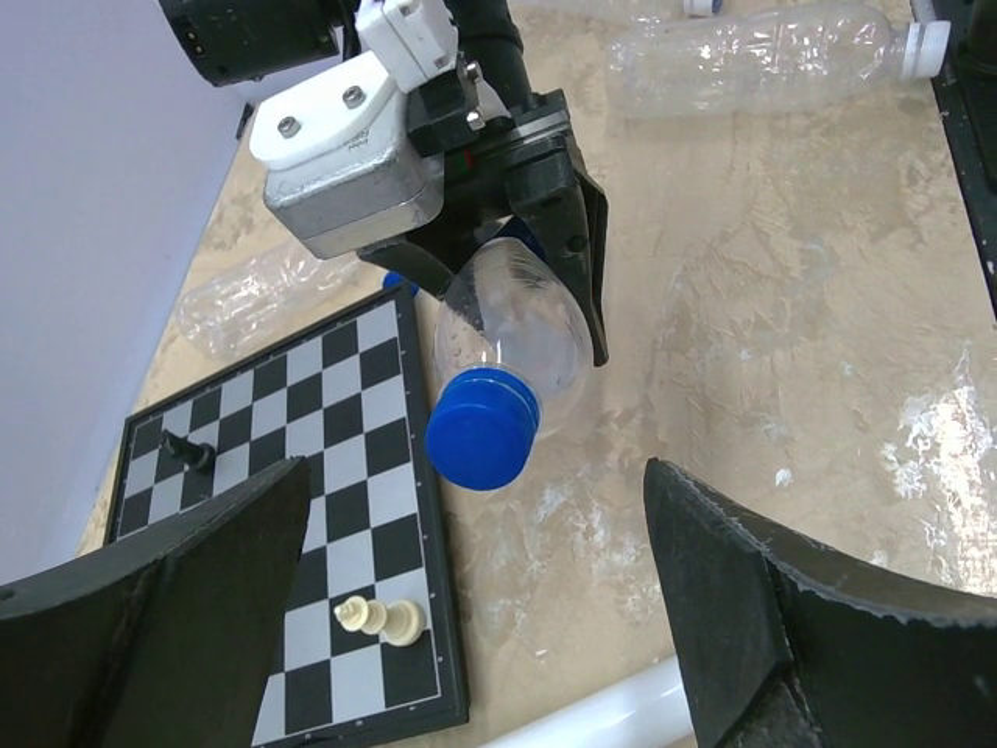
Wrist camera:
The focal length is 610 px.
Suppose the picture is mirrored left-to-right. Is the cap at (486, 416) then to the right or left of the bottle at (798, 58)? right
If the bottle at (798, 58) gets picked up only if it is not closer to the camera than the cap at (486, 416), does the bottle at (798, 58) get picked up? yes
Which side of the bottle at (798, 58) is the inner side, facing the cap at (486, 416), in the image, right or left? left
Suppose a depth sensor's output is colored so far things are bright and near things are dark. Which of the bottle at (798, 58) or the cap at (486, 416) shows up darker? the cap
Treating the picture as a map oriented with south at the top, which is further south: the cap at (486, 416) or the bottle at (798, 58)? the bottle
